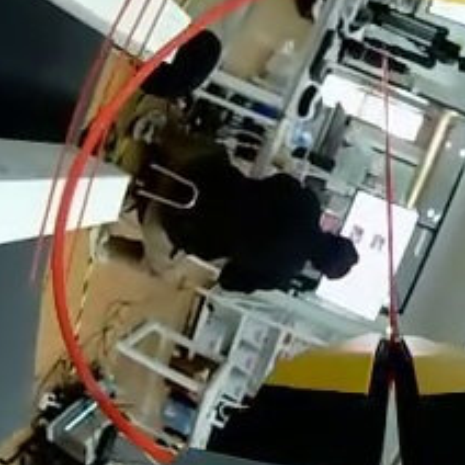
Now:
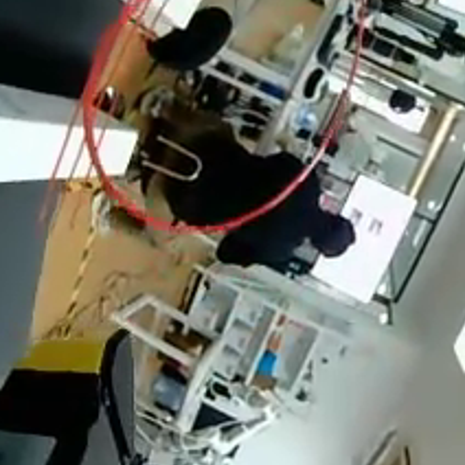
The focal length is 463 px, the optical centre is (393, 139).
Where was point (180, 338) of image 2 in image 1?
[186, 363]
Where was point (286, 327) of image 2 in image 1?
[292, 346]
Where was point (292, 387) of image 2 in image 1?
hidden
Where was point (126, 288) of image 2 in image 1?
[129, 316]
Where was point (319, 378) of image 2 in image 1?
hidden
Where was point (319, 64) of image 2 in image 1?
[311, 81]
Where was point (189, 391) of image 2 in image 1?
[200, 415]
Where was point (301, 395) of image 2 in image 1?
hidden
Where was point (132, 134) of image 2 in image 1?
[123, 178]
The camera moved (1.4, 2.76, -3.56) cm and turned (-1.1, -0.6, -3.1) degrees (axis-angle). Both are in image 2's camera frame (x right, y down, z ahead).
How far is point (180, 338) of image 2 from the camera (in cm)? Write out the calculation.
In image 1: (186, 363)
Lens distortion: too large to triangulate
Depth by eye ≈ 408.6 cm
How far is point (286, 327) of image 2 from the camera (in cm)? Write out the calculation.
In image 1: (292, 346)
Lens distortion: too large to triangulate
Depth by eye ≈ 455.2 cm
